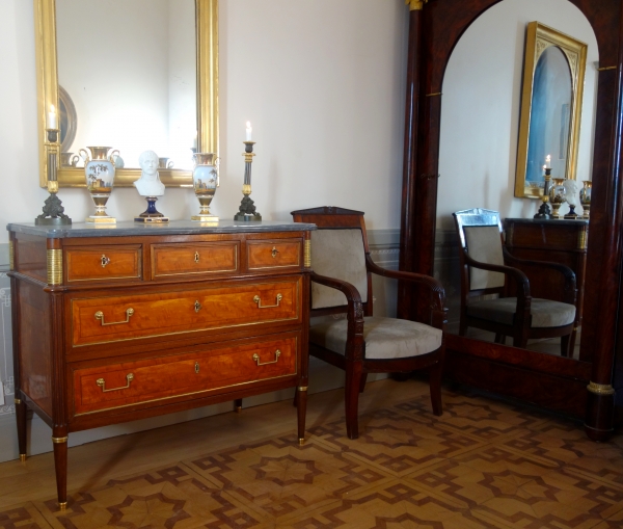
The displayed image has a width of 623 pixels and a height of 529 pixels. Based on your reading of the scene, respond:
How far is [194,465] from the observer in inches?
85.8

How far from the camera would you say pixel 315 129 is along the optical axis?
2.91 meters

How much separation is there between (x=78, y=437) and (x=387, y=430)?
1.20m

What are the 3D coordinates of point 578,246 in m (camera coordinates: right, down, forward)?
(1.11, -0.07, 2.56)

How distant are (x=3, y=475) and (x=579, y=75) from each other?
262 centimetres

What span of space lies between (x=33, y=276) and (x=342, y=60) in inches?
70.8

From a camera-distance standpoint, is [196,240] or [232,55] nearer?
[196,240]

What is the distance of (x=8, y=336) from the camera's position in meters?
2.17

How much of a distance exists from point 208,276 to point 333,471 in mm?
800

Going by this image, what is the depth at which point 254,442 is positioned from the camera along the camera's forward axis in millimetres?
2395

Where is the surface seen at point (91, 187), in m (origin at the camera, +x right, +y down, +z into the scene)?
(-0.75, -0.26, 2.10)

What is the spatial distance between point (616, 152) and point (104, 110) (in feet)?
6.29

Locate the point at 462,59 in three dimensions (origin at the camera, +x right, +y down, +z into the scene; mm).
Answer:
(729, -987, 2984)

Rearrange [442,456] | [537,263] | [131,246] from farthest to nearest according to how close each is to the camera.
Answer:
[537,263], [442,456], [131,246]

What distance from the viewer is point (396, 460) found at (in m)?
2.24

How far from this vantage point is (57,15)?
2125 millimetres

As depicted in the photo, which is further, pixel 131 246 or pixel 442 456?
pixel 442 456

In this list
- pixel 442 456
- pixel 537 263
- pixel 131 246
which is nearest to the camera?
pixel 131 246

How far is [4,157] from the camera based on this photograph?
2.09 metres

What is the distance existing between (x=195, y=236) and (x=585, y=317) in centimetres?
161

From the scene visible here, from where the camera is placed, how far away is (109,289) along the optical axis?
1859 millimetres

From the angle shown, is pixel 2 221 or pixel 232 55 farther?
pixel 232 55

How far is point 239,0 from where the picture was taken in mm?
2594
